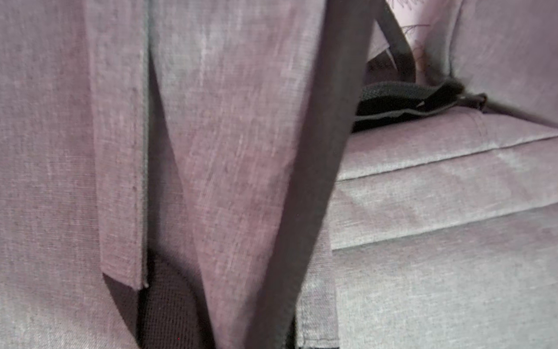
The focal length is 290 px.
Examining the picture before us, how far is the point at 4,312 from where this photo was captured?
8.9 cm

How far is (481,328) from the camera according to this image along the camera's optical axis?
6.40 inches

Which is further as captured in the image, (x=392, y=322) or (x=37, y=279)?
(x=392, y=322)

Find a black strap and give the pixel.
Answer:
(295, 212)

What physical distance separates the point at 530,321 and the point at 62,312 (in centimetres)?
22.6

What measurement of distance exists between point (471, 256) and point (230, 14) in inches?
6.21

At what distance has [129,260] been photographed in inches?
3.46

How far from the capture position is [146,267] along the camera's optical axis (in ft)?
0.29

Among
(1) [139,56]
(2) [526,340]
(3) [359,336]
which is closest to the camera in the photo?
(1) [139,56]

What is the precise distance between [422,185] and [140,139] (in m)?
0.14

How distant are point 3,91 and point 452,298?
210 mm

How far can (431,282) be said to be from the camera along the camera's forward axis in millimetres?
155

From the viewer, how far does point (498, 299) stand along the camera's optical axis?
16.5 cm

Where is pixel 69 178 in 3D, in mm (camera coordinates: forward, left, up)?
(89, 71, -1)

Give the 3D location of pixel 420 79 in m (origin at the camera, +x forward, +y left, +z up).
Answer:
(0.229, -0.095, 0.060)

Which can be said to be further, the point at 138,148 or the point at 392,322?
the point at 392,322

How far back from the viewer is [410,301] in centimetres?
15.2

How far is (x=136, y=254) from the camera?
3.45 inches
